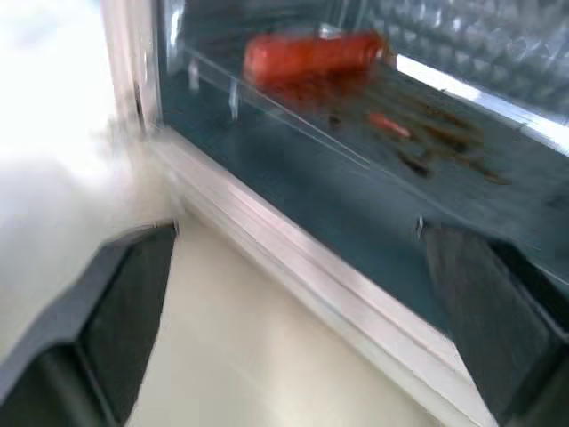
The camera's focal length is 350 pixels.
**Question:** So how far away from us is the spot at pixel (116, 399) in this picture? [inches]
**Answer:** 2.6 inches

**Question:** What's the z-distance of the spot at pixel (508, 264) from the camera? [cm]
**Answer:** 6.8 centimetres

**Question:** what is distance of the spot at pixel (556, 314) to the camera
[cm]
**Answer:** 5.9 centimetres

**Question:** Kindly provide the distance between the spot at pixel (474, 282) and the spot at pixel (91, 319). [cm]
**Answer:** 7.7 centimetres

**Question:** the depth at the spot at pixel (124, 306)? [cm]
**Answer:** 6.8 centimetres

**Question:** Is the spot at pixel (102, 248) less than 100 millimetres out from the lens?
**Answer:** yes

